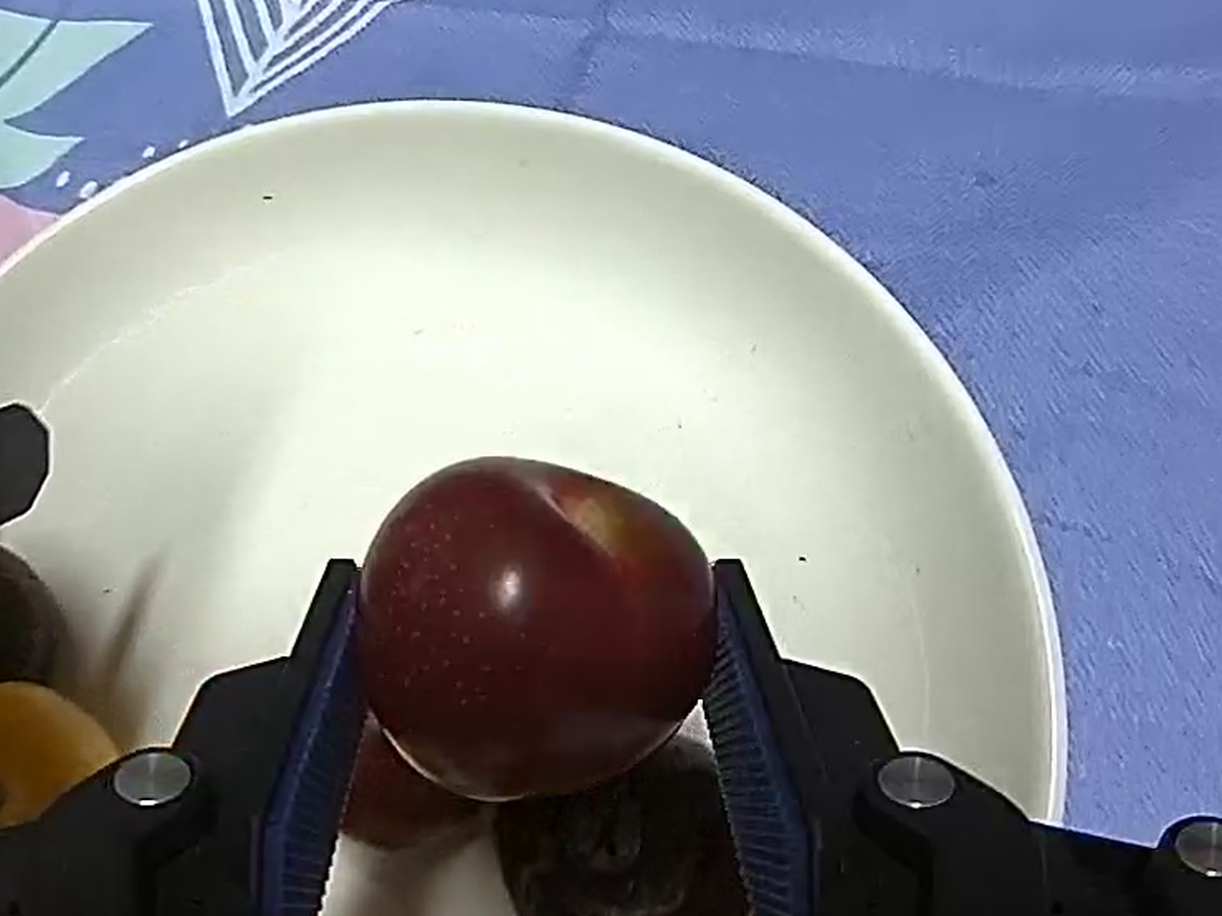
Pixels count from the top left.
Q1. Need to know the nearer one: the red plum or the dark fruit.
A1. The red plum

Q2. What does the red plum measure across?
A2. 0.037 m

